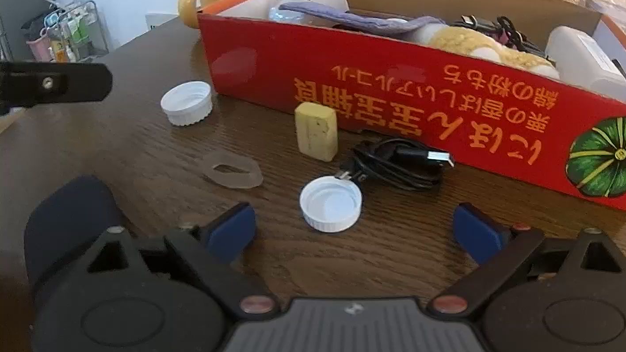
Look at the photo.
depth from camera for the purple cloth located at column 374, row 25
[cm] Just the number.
20.2

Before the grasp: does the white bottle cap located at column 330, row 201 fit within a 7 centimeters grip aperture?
yes

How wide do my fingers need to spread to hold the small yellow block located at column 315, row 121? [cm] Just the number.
2.4

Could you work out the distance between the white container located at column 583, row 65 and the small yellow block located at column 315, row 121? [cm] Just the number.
17.5

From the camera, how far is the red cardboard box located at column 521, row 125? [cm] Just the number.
15.6

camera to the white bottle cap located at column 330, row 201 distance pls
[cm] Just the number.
15.9

